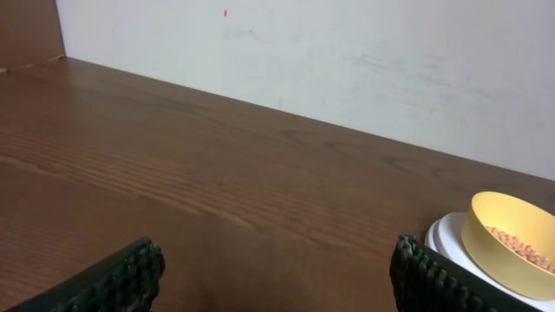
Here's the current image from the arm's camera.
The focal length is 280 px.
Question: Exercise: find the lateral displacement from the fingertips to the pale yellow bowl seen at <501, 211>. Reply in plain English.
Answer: 10.4 inches to the right or so.

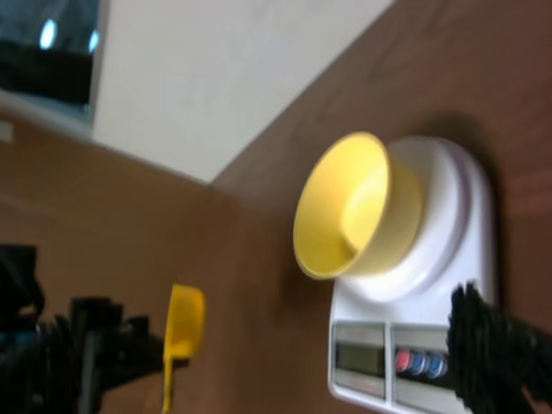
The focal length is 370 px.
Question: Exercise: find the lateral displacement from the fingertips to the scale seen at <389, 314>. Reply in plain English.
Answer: 4.3 inches to the right or so.

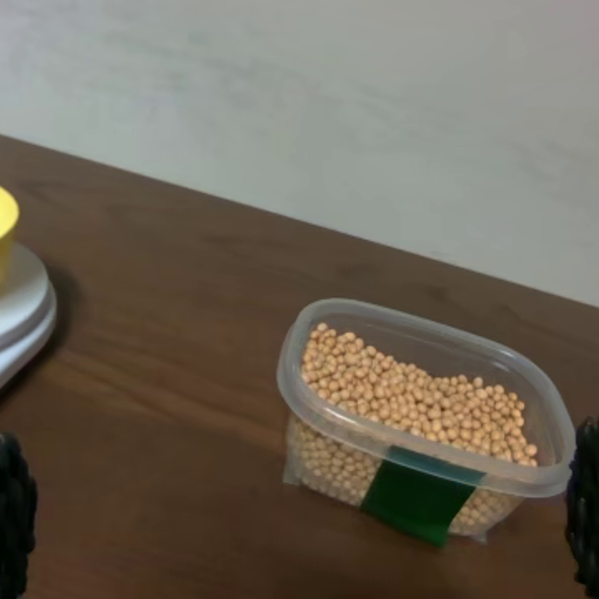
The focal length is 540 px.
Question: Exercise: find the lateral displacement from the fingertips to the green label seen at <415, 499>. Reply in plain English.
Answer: 2.5 inches to the right or so.

